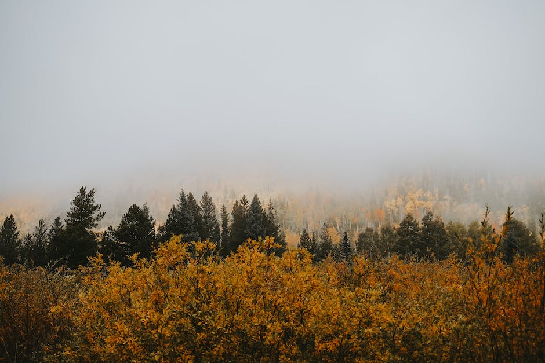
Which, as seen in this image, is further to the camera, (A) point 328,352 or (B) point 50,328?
(B) point 50,328

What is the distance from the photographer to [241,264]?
18.7 feet

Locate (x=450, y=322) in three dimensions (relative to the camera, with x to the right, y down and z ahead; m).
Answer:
(3.57, 2.83, 5.12)

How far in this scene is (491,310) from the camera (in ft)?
15.7

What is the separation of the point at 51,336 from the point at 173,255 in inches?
174

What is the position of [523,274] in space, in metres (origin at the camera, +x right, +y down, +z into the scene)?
(5.73, 2.13, 5.82)

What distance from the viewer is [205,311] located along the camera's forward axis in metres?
5.15

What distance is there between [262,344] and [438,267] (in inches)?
733

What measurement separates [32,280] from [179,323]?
748 centimetres

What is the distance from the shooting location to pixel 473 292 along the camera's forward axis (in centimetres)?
474

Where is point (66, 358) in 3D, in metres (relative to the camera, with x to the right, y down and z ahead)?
(-4.67, 4.01, 5.79)

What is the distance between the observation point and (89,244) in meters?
26.8

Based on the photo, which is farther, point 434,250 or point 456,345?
point 434,250

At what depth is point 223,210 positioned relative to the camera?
7944cm

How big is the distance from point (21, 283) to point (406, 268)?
16951 mm

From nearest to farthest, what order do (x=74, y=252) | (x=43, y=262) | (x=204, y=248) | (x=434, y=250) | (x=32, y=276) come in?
(x=204, y=248) → (x=32, y=276) → (x=74, y=252) → (x=43, y=262) → (x=434, y=250)

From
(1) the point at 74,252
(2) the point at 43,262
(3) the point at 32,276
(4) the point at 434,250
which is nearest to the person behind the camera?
(3) the point at 32,276

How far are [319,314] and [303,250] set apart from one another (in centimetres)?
166

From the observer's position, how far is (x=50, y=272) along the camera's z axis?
995cm

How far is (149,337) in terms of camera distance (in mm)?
5039

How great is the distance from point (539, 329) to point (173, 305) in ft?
20.0

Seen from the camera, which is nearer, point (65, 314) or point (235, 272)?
point (235, 272)

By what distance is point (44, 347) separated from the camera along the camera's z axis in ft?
18.6
